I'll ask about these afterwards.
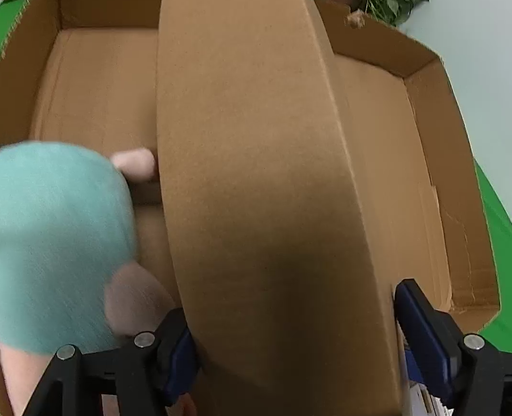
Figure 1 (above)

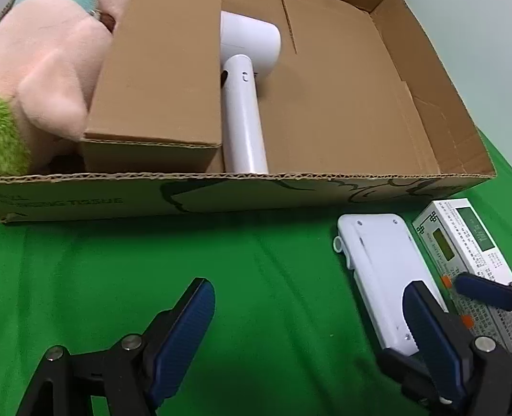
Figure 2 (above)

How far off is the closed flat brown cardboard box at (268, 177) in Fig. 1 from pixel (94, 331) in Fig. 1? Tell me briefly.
About 9.1 centimetres, straight-line.
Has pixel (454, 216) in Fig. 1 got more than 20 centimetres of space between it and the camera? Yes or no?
Yes
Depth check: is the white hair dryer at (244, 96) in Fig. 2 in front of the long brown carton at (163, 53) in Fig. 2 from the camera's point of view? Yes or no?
No
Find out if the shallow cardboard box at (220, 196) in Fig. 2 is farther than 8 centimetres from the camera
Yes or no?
Yes
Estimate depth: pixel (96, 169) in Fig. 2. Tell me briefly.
Somewhere near 12.5 centimetres.
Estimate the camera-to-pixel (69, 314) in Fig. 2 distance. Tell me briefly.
Close to 13.5 centimetres.
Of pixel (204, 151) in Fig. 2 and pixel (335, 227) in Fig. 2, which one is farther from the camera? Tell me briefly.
Looks like pixel (335, 227) in Fig. 2.
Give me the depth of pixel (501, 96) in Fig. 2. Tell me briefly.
Estimated at 51.9 centimetres.
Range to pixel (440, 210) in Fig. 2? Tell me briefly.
21.3 centimetres.
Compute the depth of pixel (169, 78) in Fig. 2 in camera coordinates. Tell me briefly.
Looks like 12.6 centimetres.
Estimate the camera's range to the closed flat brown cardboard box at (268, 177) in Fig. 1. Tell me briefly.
It's 8.5 centimetres away.
